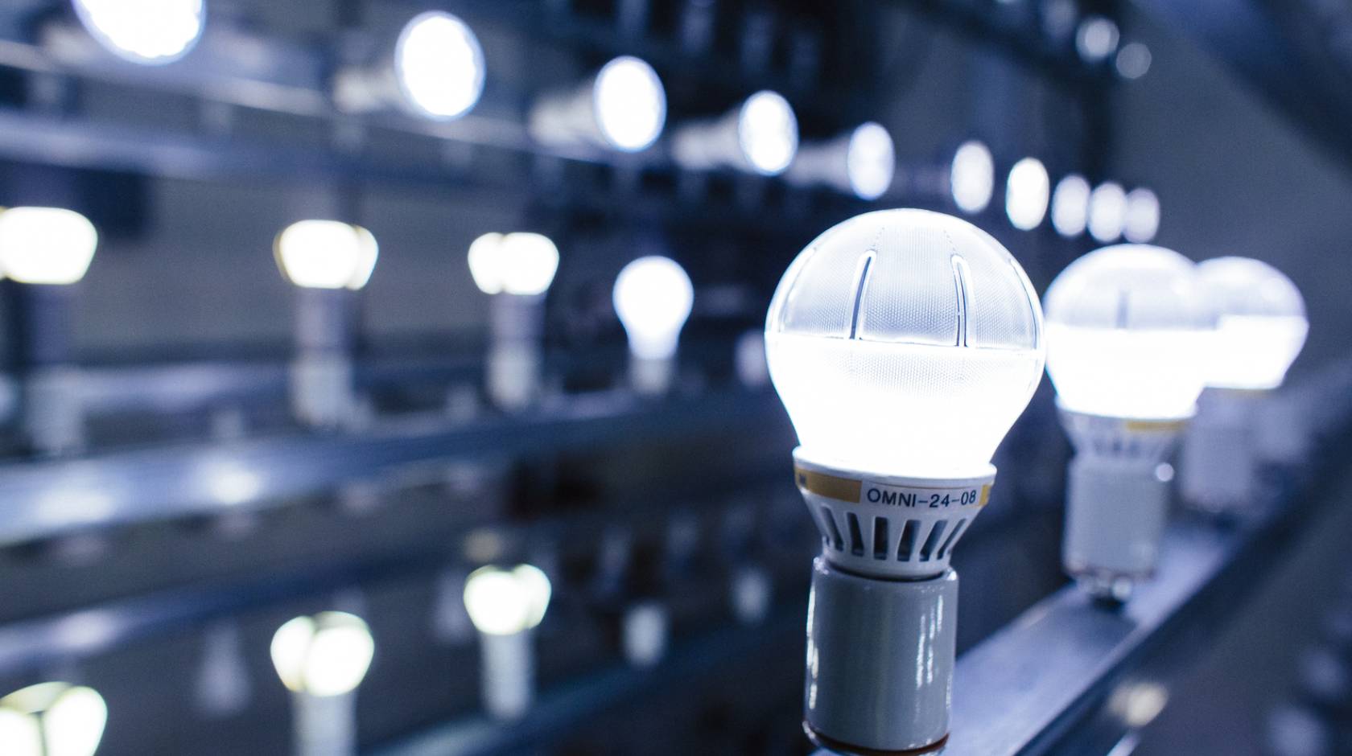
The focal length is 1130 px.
what is distance of the frosted glass bulb dome at x=904, y=344 to the camera
243 millimeters
Report the depth value at the bulb base at x=890, y=517.
248 millimeters
Does the gap between the lens and the spot at pixel x=949, y=505 exceed 150 millimeters? True or false?
True
distance camera the spot at pixel x=857, y=520
253 millimeters
Let me know whether the spot at pixel x=1015, y=312 is farther from the camera than 400 millimeters. True or false?
False
i need the depth for the spot at pixel x=955, y=330
243 millimeters
